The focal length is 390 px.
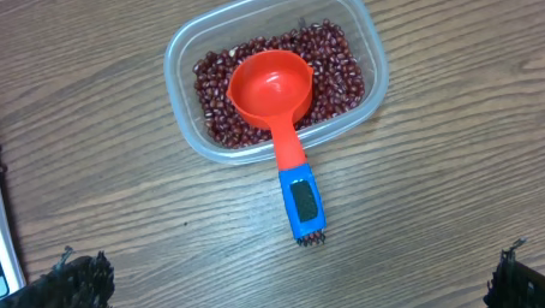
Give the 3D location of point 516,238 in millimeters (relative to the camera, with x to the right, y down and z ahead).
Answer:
(209, 72, 319)

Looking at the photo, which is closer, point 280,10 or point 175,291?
point 280,10

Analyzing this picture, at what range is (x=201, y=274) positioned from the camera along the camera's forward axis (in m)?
0.34

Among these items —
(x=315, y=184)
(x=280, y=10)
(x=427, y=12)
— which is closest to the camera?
(x=315, y=184)

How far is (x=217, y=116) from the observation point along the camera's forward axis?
0.32 meters

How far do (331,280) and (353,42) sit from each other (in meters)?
0.20

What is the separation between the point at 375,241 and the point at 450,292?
0.246ft

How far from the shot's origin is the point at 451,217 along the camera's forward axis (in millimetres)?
327

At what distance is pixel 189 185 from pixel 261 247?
8.3 cm

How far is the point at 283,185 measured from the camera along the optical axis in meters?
0.26

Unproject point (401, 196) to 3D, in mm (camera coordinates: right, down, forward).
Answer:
(113, 37, 333)

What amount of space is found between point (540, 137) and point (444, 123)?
0.09 m

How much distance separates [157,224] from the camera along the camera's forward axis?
1.156 ft

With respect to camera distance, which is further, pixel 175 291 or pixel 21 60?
pixel 21 60

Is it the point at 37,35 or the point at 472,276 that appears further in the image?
the point at 37,35

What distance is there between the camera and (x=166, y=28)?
0.37 meters

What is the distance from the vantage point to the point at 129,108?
0.37 meters

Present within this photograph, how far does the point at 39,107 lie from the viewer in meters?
0.38

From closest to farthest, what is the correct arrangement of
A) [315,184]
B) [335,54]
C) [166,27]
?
[315,184], [335,54], [166,27]

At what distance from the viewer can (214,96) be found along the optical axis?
0.32m

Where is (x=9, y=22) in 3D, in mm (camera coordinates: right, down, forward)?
(-254, -128, 391)

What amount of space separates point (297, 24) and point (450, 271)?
0.801ft

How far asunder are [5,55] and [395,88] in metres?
0.37
